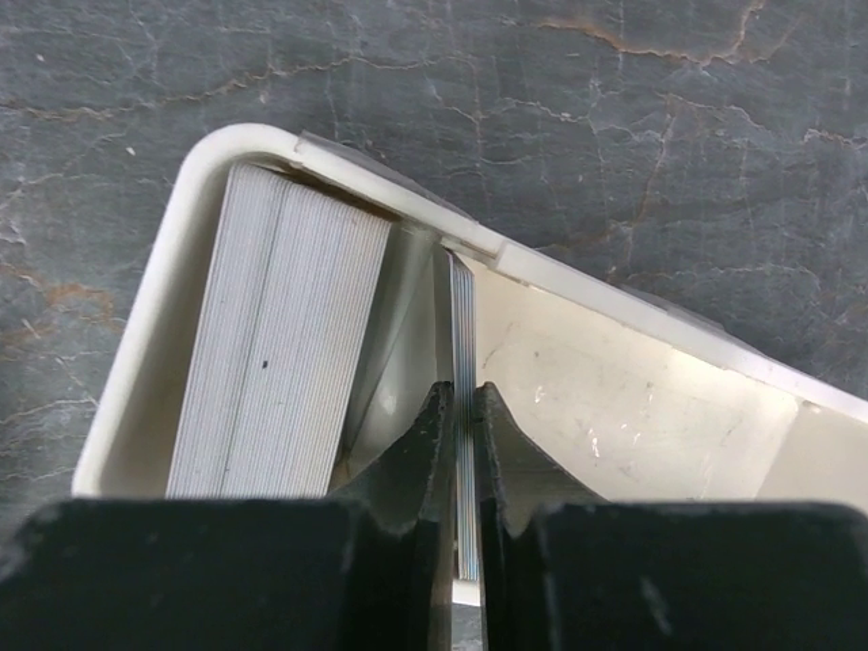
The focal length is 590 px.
Prompt: In this wrist-cam shot, is the white tray seen at (672, 417) on the left or the right side of the fingers?
Response: right

Prompt: How much approach distance remains between the fingertips and the white tray seen at (672, 417), in centimeters?
Response: ~4.3 cm

